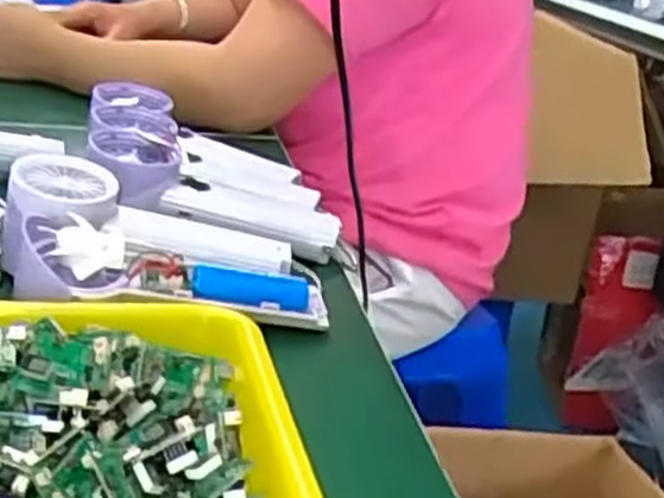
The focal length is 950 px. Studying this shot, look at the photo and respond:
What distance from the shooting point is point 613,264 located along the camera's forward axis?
5.530 feet

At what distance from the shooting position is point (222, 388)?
1.509ft

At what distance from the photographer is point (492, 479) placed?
1.01 meters

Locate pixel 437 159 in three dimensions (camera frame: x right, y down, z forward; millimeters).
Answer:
(105, -89, 963)

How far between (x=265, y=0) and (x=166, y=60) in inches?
4.72

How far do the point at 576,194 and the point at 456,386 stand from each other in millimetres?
503

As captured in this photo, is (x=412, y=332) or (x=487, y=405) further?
(x=487, y=405)

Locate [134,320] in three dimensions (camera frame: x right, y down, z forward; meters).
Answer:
(-0.100, 0.036, 0.476)

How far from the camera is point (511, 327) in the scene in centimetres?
169.1

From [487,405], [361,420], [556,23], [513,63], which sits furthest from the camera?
[556,23]

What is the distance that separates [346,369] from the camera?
20.78 inches

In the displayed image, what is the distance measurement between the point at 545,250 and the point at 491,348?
1.552 feet

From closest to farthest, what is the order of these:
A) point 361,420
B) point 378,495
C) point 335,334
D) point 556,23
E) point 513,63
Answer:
point 378,495
point 361,420
point 335,334
point 513,63
point 556,23

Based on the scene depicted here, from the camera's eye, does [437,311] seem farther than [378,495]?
Yes

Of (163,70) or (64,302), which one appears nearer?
(64,302)

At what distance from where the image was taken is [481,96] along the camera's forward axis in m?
0.98

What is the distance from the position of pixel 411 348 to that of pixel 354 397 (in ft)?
1.86

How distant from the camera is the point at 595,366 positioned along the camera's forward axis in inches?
69.18

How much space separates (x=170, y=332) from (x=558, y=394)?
1.40 metres

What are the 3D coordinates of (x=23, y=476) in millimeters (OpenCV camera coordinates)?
(-119, 88, 358)

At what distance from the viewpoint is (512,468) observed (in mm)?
1018

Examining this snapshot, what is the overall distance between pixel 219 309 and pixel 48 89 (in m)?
0.49

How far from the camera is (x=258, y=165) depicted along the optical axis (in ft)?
2.28
